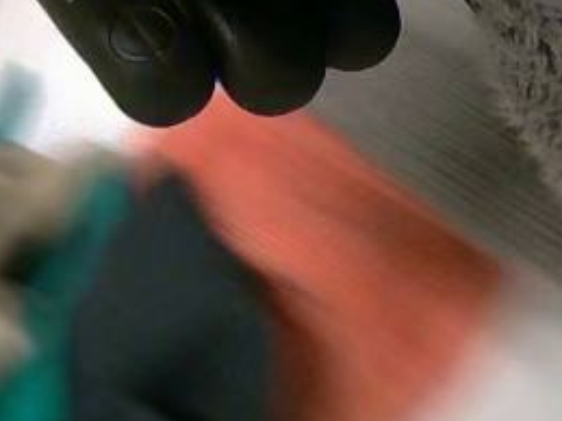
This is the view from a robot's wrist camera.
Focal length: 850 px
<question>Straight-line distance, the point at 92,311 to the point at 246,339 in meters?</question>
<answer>Around 0.055 meters, point to point.</answer>
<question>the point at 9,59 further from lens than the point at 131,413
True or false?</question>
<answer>True</answer>
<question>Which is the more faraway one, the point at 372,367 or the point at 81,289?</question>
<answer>The point at 81,289, I'd say.</answer>
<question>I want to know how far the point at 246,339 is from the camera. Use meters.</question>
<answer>Maybe 0.238 meters.</answer>
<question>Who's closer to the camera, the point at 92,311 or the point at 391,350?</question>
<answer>The point at 391,350, by the look of it.</answer>
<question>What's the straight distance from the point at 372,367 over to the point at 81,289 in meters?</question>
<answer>roughly 0.102 meters</answer>
